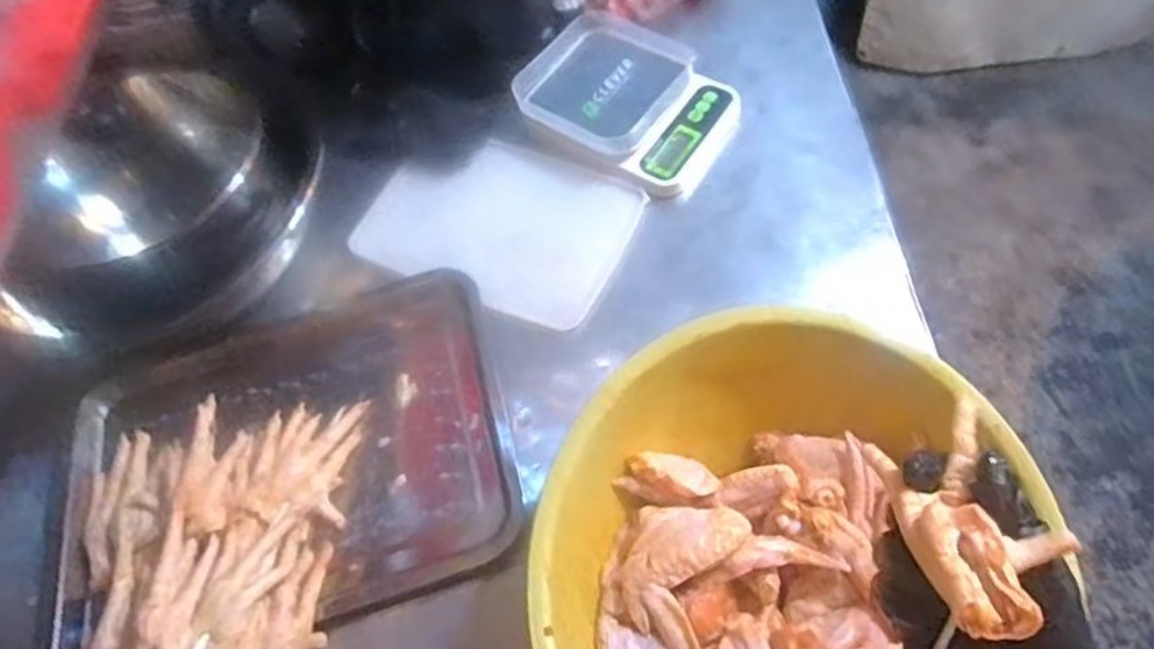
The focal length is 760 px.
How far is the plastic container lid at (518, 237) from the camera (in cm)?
71.7
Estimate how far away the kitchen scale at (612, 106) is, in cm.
76.9
